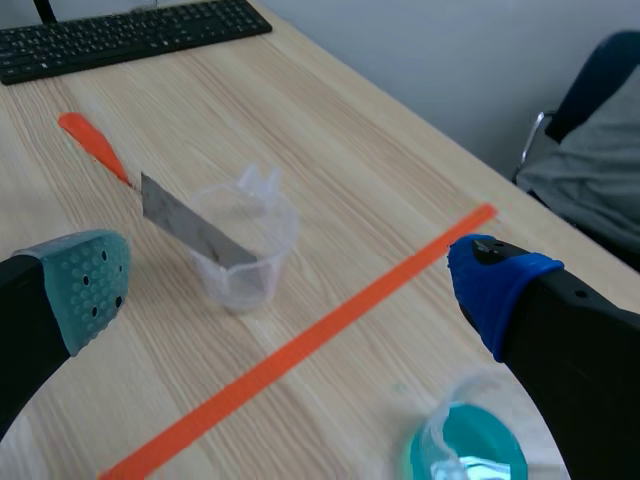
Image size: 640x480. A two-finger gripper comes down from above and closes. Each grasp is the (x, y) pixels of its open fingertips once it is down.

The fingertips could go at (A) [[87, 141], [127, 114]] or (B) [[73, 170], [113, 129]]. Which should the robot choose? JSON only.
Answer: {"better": "B", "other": "finger_hits_object"}

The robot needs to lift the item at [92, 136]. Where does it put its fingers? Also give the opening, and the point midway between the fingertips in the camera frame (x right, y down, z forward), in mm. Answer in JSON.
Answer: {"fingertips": [[85, 164], [118, 144]], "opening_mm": 44, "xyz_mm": [-246, -92, 426]}

